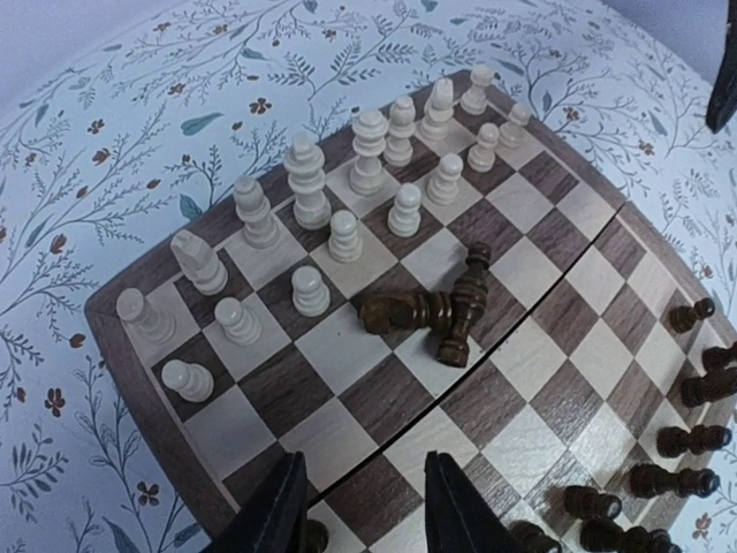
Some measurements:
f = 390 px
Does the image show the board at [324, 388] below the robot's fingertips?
No.
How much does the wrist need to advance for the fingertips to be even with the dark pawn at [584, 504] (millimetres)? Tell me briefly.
Still 11 mm.
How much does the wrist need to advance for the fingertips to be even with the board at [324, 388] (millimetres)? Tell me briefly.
Still 59 mm.
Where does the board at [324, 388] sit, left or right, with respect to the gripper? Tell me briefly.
Left.
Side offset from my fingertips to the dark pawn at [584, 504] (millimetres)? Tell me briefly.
Best guess: 92 mm right.
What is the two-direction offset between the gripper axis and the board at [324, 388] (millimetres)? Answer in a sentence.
Move 18 mm left and 25 mm down.
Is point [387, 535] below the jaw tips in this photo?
Yes.
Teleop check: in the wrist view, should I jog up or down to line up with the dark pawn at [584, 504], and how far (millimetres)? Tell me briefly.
Estimate: 57 mm down.
